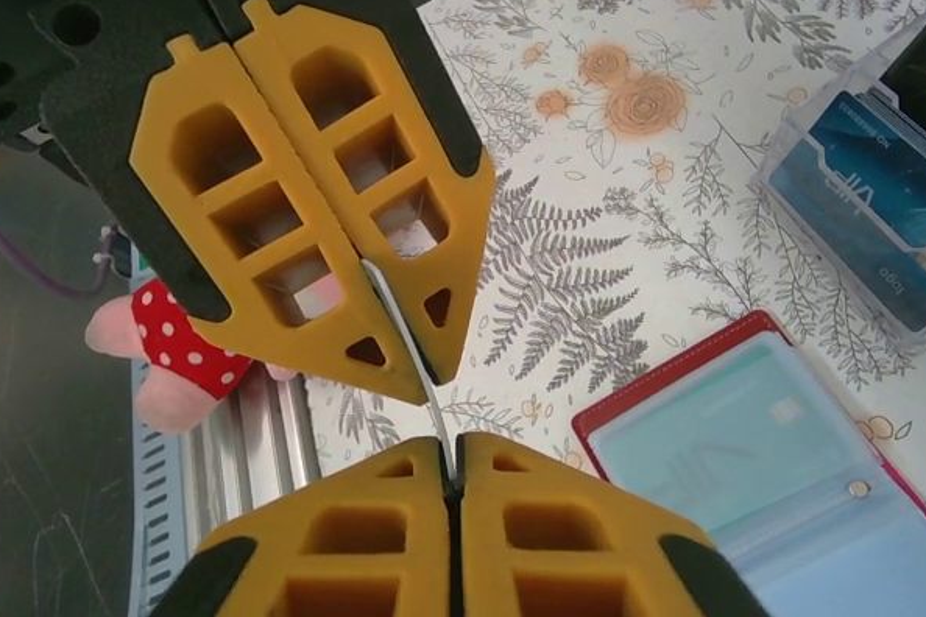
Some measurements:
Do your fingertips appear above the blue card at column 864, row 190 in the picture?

no

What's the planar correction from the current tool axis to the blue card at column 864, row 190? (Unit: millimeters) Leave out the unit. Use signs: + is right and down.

(174, 22)

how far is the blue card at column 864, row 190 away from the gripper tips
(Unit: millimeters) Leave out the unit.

245

